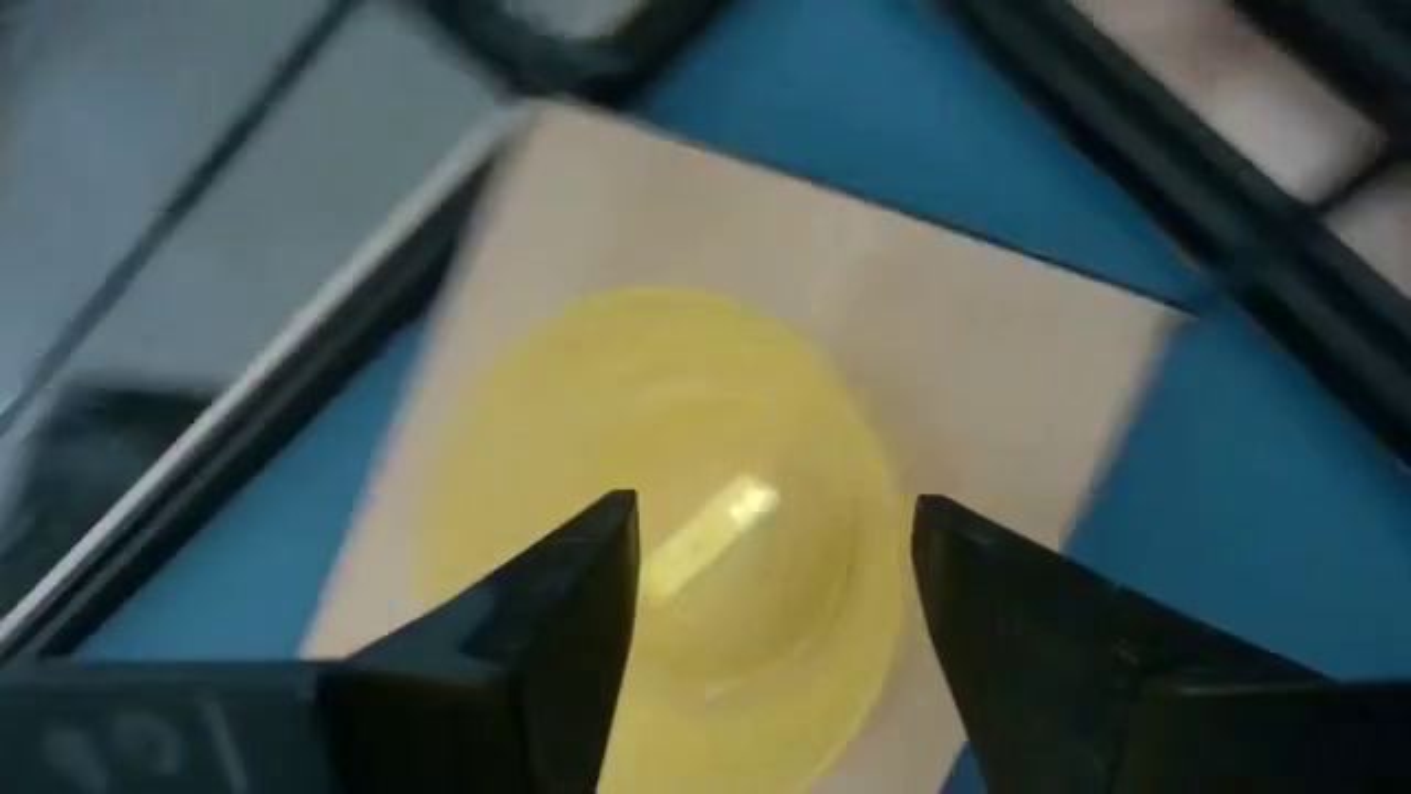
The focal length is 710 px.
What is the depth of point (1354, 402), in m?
0.189
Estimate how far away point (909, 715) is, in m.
0.177
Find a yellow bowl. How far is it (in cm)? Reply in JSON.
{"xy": [664, 395], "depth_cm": 20.9}
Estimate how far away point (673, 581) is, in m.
0.202
